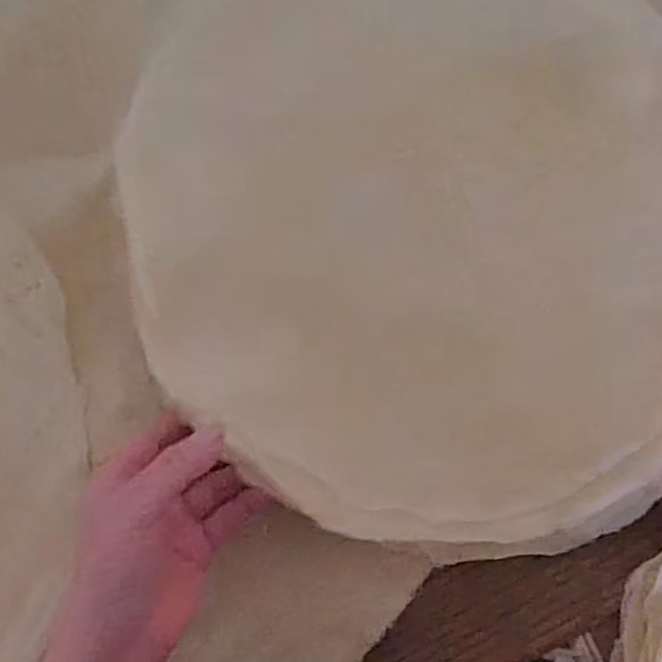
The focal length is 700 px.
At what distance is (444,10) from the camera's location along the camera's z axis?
43.5 cm

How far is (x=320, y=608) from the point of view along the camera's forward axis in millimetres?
394

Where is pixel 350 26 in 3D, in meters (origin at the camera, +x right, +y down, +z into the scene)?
(0.015, -0.167, 0.436)

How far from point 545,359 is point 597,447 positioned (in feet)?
0.201

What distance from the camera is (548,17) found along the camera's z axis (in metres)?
0.428

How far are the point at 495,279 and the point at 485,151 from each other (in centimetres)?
7.6

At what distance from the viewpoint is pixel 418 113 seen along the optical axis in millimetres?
433

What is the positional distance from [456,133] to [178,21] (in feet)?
0.523

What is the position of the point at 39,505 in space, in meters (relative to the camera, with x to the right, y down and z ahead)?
(-0.160, 0.099, 0.399)

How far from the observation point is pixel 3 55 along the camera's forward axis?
0.453 m

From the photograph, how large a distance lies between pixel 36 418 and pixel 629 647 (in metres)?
0.374

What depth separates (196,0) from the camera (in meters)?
0.424

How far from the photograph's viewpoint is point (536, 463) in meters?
0.393

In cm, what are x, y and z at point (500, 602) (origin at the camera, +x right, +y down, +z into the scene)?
(10.7, 17.1, 40.7)

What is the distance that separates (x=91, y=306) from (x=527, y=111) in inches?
10.90

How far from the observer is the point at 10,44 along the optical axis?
1.496ft

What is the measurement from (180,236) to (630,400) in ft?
0.871

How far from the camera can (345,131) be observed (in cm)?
43.0

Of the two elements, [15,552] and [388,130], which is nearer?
[15,552]
